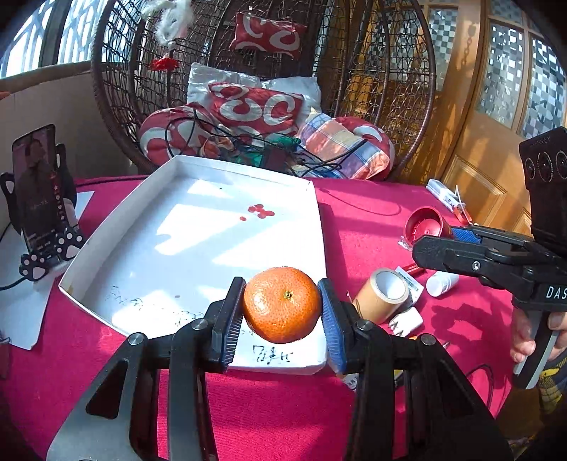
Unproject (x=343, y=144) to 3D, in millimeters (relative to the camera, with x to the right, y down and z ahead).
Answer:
(179, -248, 569)

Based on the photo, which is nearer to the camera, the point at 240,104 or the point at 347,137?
the point at 347,137

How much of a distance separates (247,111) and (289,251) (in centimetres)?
62.7

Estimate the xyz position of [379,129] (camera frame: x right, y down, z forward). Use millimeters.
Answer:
(285, -297, 537)

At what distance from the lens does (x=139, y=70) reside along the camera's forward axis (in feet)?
1.285

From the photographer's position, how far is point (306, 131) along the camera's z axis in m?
0.696

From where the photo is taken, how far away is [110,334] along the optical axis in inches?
5.47

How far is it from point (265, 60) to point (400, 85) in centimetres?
60.3

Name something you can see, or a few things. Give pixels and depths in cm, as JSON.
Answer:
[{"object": "shallow white cardboard tray", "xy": [198, 245], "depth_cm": 25.1}, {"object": "round orange tangerine", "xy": [282, 304], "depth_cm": 9.5}, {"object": "white plug adapter", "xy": [406, 321], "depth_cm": 19.9}]

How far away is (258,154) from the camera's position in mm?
490

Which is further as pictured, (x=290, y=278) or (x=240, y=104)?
(x=240, y=104)

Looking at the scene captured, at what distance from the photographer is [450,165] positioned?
57.9 cm

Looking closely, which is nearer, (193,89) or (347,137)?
(347,137)

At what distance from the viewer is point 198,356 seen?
6.3 cm

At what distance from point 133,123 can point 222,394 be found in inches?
22.35

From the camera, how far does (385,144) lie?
1.659 ft

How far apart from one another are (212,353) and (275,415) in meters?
0.124

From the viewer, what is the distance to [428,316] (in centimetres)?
23.4
